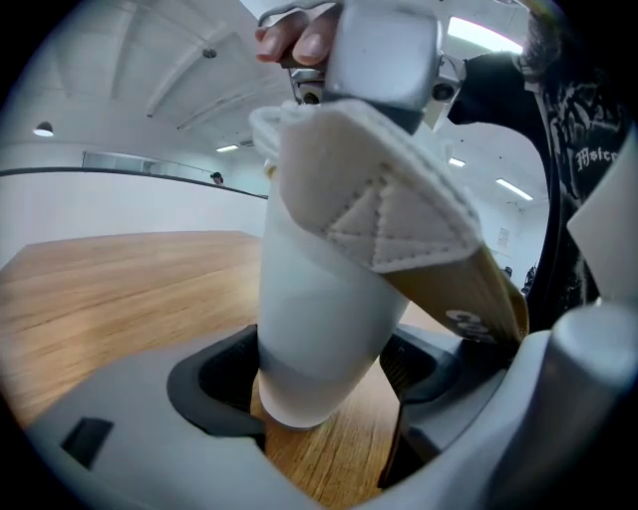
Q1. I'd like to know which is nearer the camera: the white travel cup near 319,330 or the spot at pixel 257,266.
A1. white travel cup near 319,330

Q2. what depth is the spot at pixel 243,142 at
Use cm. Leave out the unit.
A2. 406.9

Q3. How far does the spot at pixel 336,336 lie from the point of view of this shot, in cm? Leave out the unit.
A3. 6.5

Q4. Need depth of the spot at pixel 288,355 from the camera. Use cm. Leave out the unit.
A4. 7.5

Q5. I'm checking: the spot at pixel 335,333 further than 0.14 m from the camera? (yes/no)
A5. no

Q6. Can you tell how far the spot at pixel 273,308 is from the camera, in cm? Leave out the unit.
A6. 7.3

